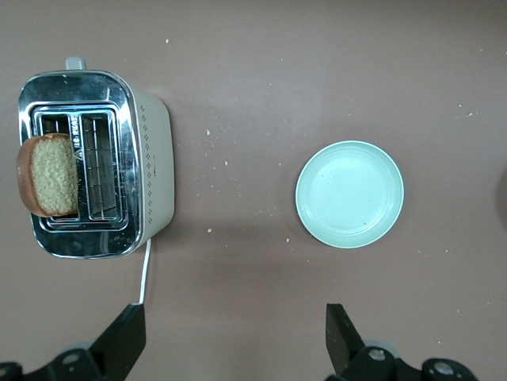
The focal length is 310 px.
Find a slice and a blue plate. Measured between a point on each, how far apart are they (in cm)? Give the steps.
Slice: pixel (46, 163), depth ≈ 37.2 cm
Blue plate: pixel (349, 188), depth ≈ 57.0 cm
Gap across the image ≈ 43.1 cm
Depth gap = 57.0 − 37.2 = 19.8 cm
Straight-line distance = √(gap across the image² + depth gap²) = √(43.1² + 19.8²) = 47.4 cm
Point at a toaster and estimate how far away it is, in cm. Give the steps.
Location: (116, 125)
Edge pixels: (89, 70), (107, 256)
Apparent size = √((107 − 89)² + (256 − 70)²) = 187 px
Real size ≈ 24.0 cm
Distance from the camera = focal length × real size / apparent size = 310 × 24.0 / 187 = 39.8 cm
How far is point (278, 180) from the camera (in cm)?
57.6
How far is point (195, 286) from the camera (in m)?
0.604
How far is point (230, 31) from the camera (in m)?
0.542
